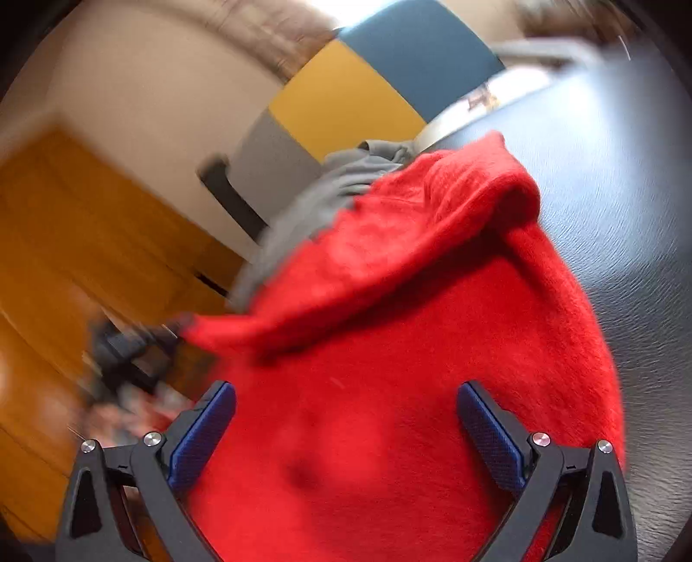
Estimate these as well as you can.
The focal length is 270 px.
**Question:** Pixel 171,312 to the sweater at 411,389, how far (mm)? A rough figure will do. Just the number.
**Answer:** 1315

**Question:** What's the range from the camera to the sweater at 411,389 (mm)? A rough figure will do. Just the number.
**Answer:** 140

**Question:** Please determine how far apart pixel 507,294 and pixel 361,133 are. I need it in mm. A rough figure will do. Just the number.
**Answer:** 818

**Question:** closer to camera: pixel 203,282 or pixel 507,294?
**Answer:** pixel 507,294

